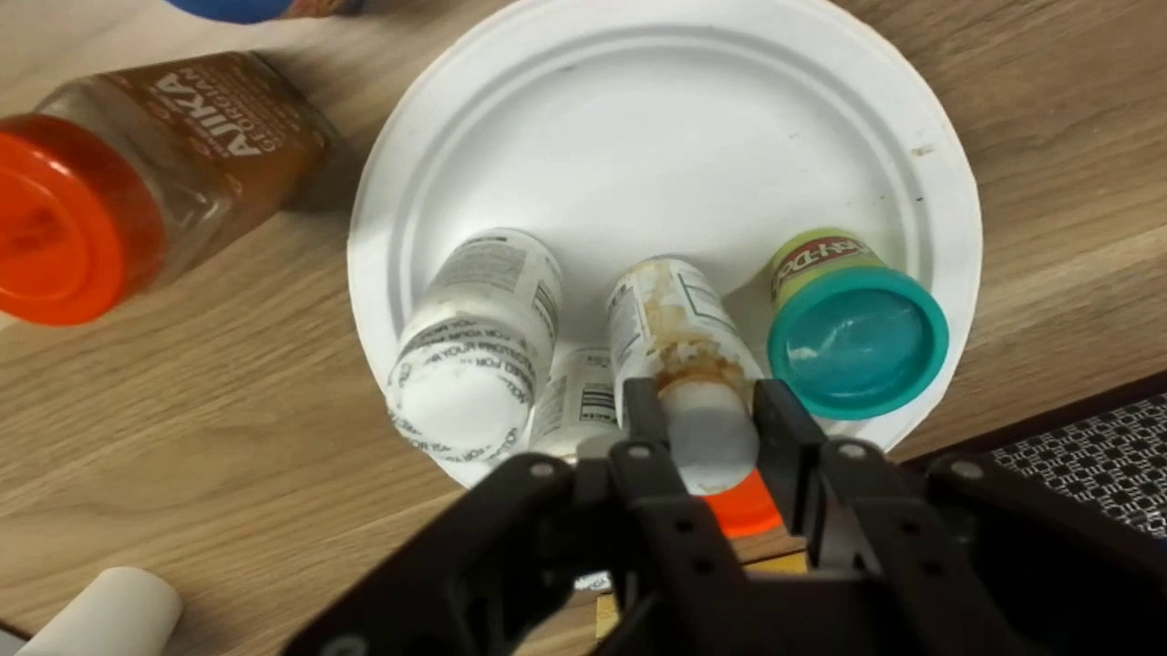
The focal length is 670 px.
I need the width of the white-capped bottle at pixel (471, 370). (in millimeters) The white-capped bottle at pixel (471, 370): about 43 millimeters.
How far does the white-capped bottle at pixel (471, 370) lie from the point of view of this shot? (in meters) That's 0.177 meters.
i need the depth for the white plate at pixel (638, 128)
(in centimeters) The camera is 22.3 centimeters from the white plate at pixel (638, 128).
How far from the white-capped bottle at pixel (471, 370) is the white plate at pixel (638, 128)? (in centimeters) Looks like 10.2 centimeters.
